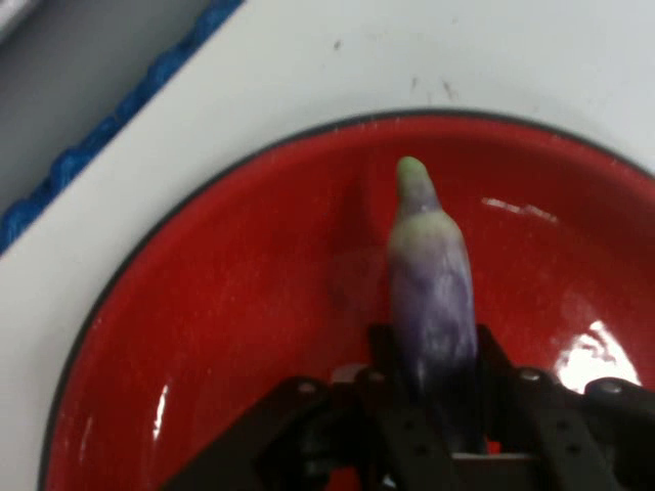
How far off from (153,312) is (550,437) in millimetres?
149

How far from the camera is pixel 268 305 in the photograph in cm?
22.8

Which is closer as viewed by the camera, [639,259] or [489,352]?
[489,352]

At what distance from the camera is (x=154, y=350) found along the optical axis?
0.220m

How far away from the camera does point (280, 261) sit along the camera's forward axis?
22.9cm

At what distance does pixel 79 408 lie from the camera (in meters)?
0.204

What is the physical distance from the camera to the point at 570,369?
0.733 feet

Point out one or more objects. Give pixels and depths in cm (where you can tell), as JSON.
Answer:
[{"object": "red plate", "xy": [226, 306], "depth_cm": 22.7}, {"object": "eggplant", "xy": [430, 287]}]

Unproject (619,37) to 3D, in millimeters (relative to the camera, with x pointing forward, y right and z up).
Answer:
(239, 111, 79)

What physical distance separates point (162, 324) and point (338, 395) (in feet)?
0.326

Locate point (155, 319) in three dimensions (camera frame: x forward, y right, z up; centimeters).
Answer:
(21.7, -6.1, -2.6)

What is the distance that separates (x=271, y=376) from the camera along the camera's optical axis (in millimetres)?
225

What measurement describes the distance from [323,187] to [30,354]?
12.6cm

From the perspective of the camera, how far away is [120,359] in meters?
0.212

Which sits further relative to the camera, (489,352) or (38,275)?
(38,275)

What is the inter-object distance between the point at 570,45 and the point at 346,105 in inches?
3.51

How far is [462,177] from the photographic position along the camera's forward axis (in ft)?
0.730
